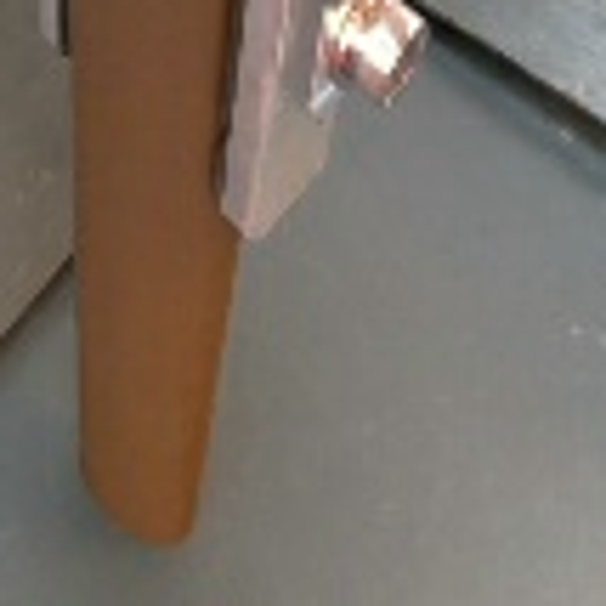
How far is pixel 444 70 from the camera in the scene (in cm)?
32.3

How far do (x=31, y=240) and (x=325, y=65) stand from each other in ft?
0.457

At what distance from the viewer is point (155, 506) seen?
0.210m

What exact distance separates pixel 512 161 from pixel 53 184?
152 millimetres

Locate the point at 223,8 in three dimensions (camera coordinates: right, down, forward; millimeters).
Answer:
(-12, -34, 134)

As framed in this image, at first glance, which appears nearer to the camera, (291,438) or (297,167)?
(297,167)

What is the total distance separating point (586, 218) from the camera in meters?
0.303

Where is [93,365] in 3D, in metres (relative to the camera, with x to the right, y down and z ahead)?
(-0.044, 0.010, 0.185)

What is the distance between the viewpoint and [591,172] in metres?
0.313

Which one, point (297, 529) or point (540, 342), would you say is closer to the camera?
point (297, 529)

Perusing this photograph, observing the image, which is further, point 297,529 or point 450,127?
point 450,127

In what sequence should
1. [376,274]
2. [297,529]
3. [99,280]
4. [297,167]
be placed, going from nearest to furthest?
[297,167], [99,280], [297,529], [376,274]

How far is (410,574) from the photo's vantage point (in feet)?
0.778

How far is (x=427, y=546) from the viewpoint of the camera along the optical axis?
24.2cm

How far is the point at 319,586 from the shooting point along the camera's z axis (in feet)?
0.756

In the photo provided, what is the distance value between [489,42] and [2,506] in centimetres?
20.0

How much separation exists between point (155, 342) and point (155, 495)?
43 millimetres

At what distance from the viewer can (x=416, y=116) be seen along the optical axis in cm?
31.1

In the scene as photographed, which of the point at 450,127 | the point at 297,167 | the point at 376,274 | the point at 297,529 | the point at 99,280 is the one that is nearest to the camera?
the point at 297,167

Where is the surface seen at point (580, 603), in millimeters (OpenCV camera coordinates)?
(68, 57, 243)

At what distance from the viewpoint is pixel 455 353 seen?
27.0 centimetres

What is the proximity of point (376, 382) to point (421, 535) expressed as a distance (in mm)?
35

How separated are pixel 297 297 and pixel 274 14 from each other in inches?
6.04
